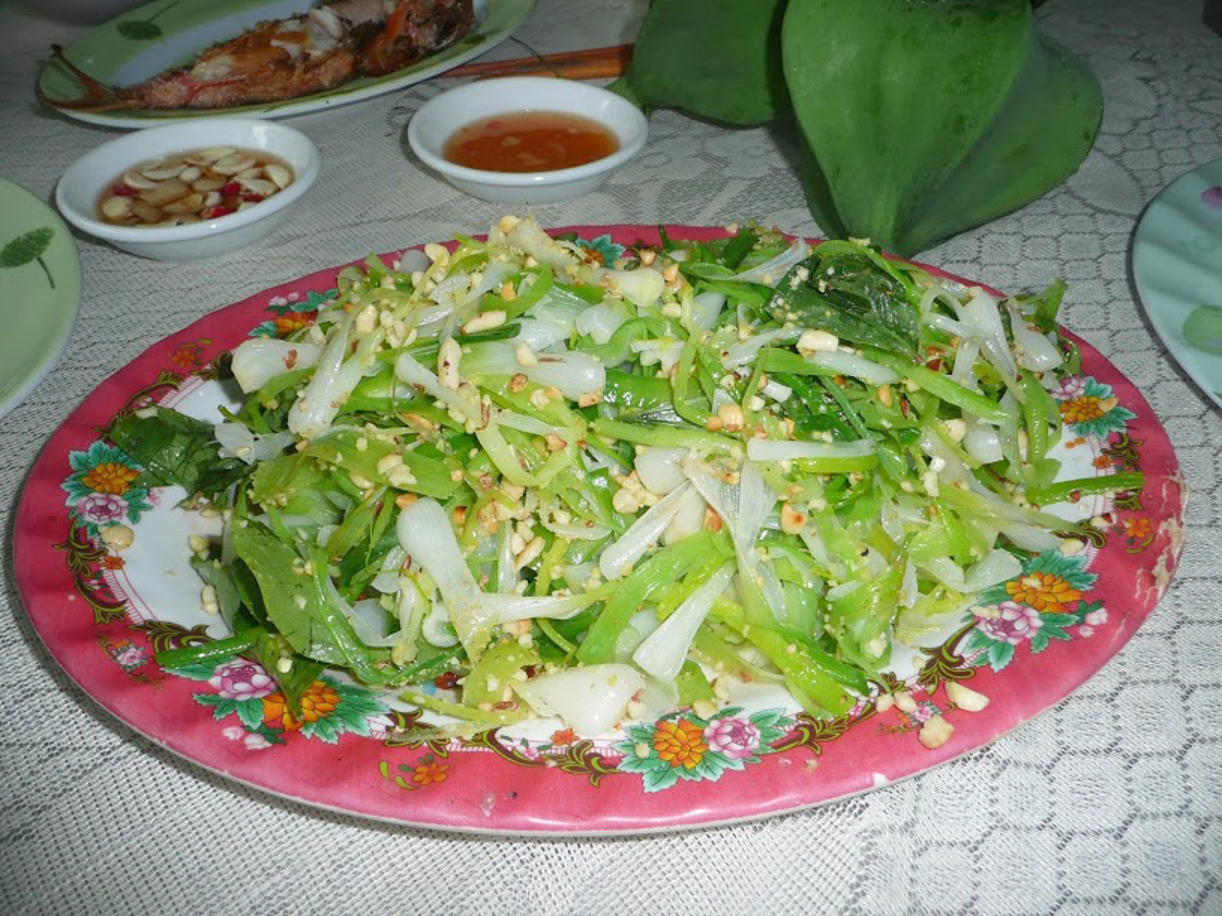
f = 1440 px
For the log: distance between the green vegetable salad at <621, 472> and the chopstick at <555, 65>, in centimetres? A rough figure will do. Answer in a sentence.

A string stretched from the green vegetable salad at <621, 472> to the chopstick at <555, 65> would measure 35 cm.

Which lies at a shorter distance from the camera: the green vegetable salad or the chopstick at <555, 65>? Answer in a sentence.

The nearer to the camera, of the green vegetable salad and the chopstick at <555, 65>, is the green vegetable salad.

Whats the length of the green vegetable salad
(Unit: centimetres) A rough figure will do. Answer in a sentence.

Judging from the image, the green vegetable salad is about 27 cm long.

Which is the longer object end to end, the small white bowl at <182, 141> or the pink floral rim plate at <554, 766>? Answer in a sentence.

Of the two objects, the small white bowl at <182, 141> and the pink floral rim plate at <554, 766>, the larger is the pink floral rim plate.

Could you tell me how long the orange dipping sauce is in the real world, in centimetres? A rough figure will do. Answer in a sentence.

At its longest, the orange dipping sauce measures roughly 7 cm.

